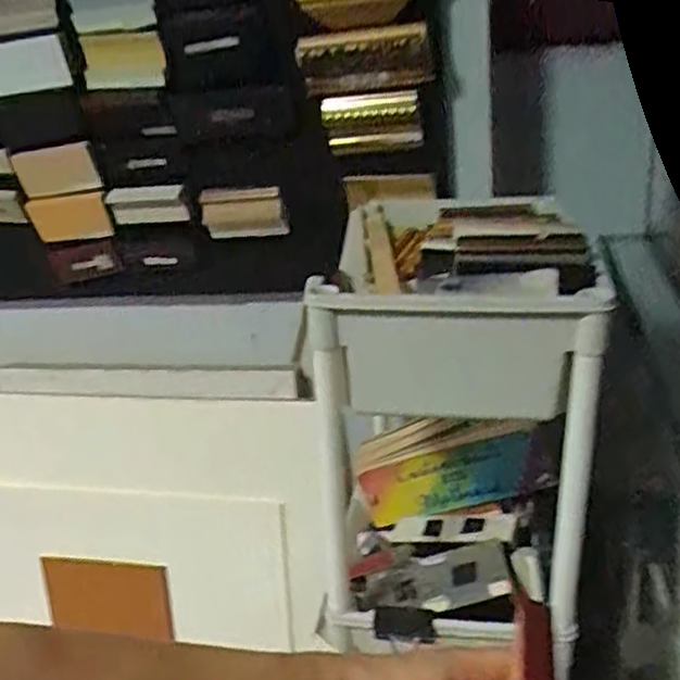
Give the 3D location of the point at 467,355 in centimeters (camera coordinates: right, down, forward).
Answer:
(8.9, 1.1, 50.4)

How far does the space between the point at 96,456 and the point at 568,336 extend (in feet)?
2.444

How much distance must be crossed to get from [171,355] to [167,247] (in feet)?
0.610

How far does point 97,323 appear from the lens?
1.009m

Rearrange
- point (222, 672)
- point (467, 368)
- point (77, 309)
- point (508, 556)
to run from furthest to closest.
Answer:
point (77, 309) → point (508, 556) → point (467, 368) → point (222, 672)

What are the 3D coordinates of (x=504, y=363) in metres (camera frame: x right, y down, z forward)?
(0.115, 0.016, 0.505)

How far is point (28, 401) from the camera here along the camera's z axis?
1.028 meters

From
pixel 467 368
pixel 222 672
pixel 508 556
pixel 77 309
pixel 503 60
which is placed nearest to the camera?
pixel 222 672

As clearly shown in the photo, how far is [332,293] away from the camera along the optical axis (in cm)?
49.8

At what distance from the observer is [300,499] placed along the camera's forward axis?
95.6 cm

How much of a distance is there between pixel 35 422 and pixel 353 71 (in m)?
0.658

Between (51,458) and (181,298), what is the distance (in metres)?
0.320

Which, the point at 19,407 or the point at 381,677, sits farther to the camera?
the point at 19,407

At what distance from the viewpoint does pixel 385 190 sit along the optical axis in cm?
75.5

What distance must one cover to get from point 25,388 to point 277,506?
394mm

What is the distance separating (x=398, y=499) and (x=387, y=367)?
0.324 metres

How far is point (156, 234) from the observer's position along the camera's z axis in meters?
0.863

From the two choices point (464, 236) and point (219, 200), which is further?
point (219, 200)

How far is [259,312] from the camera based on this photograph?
925 millimetres

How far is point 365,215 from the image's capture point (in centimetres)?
76.0

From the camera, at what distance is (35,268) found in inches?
36.58

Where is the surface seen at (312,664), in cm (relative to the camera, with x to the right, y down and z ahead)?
(-1.7, 19.6, 43.7)
